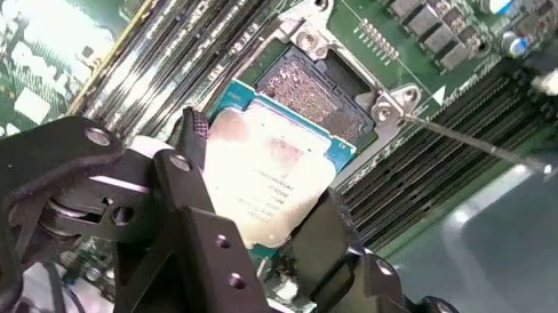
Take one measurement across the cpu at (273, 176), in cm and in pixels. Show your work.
True size ≈ 4.5 cm
Endpoints: (209, 130), (314, 206)
Size in pixels = √((314 - 209)² + (206 - 130)²) = 130 px
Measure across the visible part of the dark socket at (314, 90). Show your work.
True size ≈ 5.3 cm
Endpoints: (271, 66), (373, 124)
Size in pixels = √((373 - 271)² + (124 - 66)²) = 117 px
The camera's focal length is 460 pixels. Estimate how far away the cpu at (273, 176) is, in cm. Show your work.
Depth = focal length · true size / size in pixels = 460 · 4.5 / 130 = 15.9 cm
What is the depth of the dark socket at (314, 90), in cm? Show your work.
Depth = focal length · true size / size in pixels = 460 · 5.3 / 117 = 20.8 cm
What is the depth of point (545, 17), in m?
0.178
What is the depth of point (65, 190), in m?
0.099
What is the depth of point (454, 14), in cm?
17.8
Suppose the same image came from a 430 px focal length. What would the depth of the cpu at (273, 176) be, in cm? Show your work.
Depth = focal length · true size / size in pixels = 430 · 4.5 / 130 = 14.9 cm
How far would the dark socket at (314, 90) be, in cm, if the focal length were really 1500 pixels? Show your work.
Depth = focal length · true size / size in pixels = 1500 · 5.3 / 117 = 67.9 cm
